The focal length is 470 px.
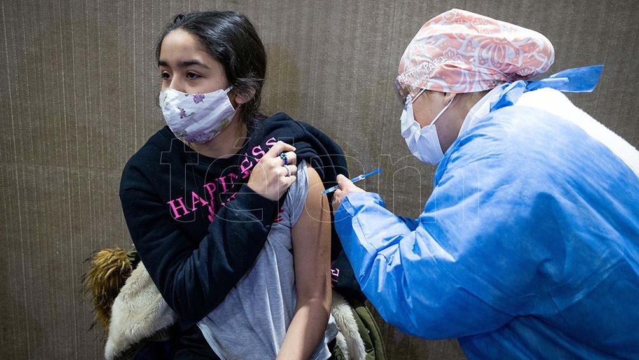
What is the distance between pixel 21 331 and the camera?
2.07 meters

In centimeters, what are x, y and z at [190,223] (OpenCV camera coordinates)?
(-33, 11, 120)

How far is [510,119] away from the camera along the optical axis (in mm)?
831

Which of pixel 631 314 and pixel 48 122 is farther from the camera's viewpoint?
pixel 48 122

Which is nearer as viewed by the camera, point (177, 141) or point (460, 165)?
point (460, 165)

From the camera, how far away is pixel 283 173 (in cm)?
112

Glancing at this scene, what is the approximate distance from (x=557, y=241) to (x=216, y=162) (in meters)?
0.84

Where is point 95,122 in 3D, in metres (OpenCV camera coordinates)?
(-0.88, -0.23, 1.84)

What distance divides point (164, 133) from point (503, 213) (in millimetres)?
901

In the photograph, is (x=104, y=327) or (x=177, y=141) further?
(x=104, y=327)

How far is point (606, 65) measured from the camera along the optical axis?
157cm

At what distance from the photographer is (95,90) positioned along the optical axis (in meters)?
1.81

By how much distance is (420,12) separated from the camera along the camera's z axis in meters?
1.59

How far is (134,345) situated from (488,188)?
1060 mm

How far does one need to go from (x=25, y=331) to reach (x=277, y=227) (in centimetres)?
157

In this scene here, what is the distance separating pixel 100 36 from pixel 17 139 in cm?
56

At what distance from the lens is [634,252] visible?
2.62ft

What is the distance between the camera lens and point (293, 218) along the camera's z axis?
1199 millimetres

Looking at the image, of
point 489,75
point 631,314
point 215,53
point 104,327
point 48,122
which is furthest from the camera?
point 48,122

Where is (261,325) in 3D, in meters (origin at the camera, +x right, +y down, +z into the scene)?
(-0.15, 0.37, 1.19)

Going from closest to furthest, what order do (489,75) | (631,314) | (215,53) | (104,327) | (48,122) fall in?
(631,314) → (489,75) → (215,53) → (104,327) → (48,122)

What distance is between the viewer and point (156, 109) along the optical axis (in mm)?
1804

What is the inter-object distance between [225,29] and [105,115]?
2.87 feet
